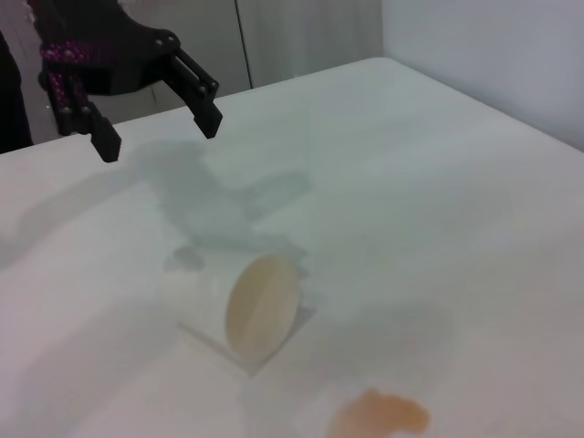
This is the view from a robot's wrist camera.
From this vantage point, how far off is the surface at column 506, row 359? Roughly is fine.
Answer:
359 mm
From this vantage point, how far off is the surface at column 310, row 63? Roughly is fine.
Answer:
1208 mm
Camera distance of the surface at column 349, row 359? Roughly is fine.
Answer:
371 mm
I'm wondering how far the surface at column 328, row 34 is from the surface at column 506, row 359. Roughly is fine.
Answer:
892 mm
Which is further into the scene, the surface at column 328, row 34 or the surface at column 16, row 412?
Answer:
the surface at column 328, row 34
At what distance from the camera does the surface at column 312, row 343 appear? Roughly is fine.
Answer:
385 mm
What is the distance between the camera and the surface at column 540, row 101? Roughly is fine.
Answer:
608 mm
